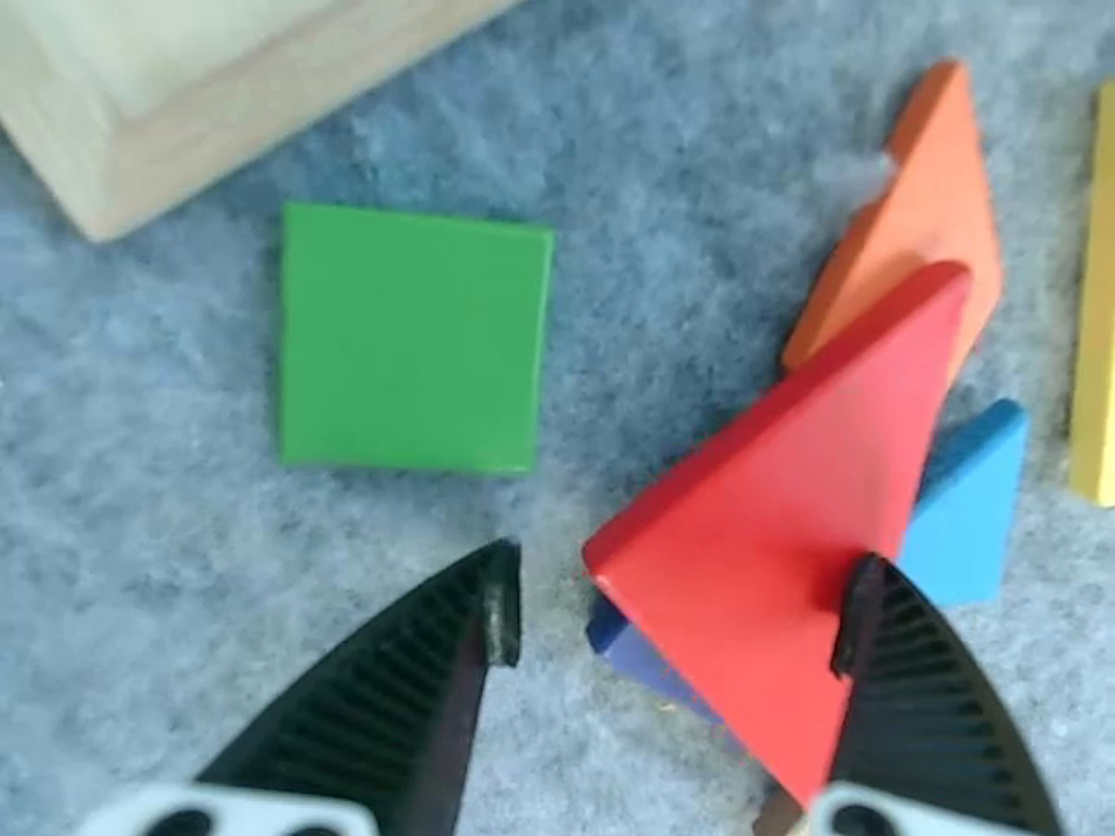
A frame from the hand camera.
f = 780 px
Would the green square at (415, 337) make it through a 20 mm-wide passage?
No.
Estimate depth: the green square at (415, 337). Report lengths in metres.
0.105 m.
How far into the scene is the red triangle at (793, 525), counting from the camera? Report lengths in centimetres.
10.9 cm.
